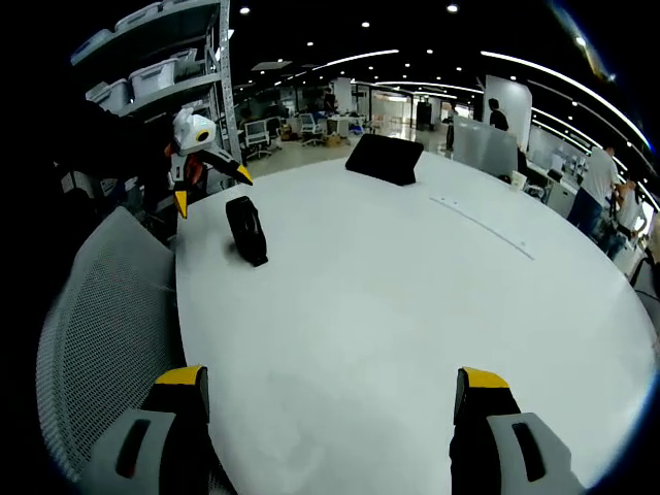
The camera sees the surface at [480, 373] at a depth of 8.1 cm.
Seen from the camera, the surface at [208, 276] lies at a depth of 30.4 cm.
The distance from the camera to the surface at [503, 333] is 20.3 cm.
